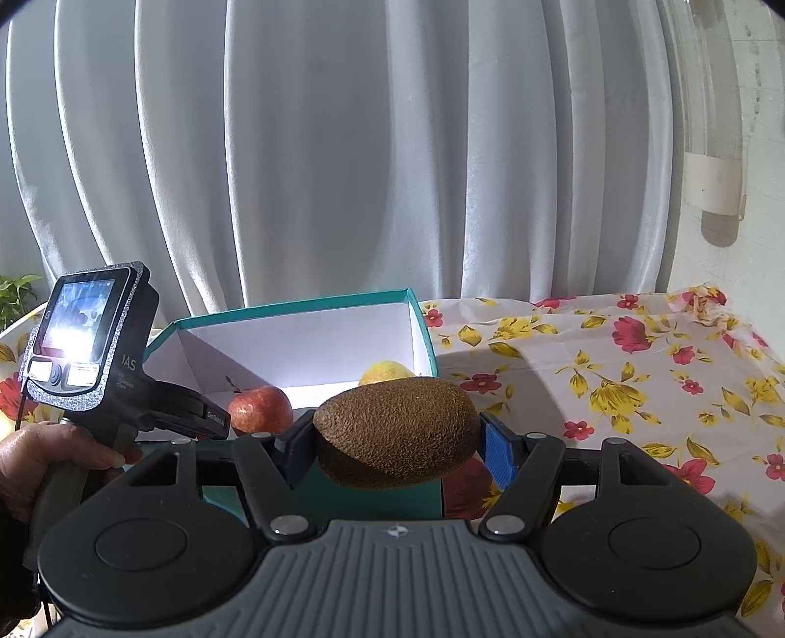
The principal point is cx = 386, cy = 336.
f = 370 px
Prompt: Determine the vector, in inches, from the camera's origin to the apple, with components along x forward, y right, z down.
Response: (12.2, -4.9, 2.8)

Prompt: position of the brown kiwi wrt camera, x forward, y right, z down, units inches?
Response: (4.5, 0.0, 1.3)

